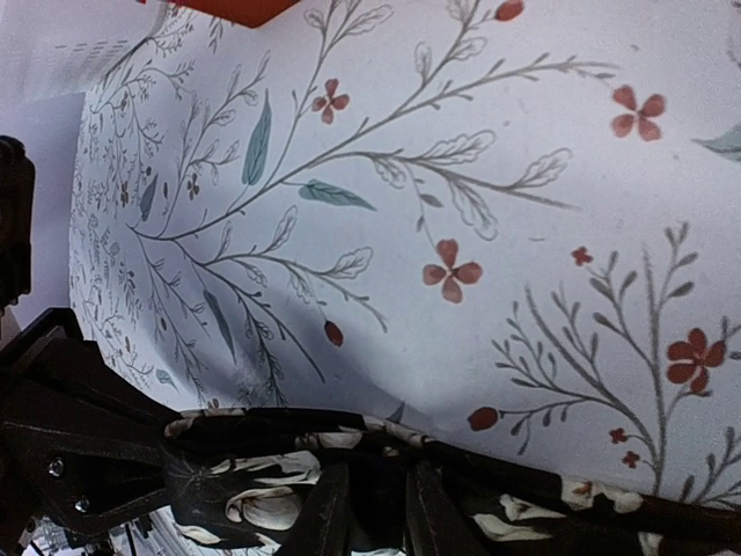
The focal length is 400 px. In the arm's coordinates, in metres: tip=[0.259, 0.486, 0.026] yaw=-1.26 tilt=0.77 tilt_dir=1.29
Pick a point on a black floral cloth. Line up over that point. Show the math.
Black floral cloth: pixel (243, 468)
Where the gripper would land: (403, 460)
Offset right in the picture ≈ -0.022 m
Offset up in the picture ≈ 0.006 m, after correcting for the viewing angle (in raw pixels, the point is below the landing spot)
Picture right, in the arm's axes = (cos(yaw), sin(yaw)) = (cos(-1.26), sin(-1.26)) = (0.306, -0.952)
Picture up, in the arm's axes = (-sin(yaw), cos(yaw)) = (0.952, 0.306)
Move = offset right * picture right + offset up * picture up = -0.022 * (0.306, -0.952) + 0.006 * (0.952, 0.306) = (-0.001, 0.023) m
New position = tip + move = (0.259, 0.486) + (-0.001, 0.023) = (0.258, 0.509) m
Distance to move = sqrt((-0.001)^2 + 0.023^2) = 0.023 m
Lined up already (within 0.02 m)? 0.023 >= 0.02, so no
